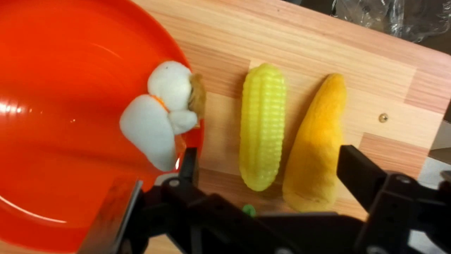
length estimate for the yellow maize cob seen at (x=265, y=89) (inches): 4
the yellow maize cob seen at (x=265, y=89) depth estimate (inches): 7
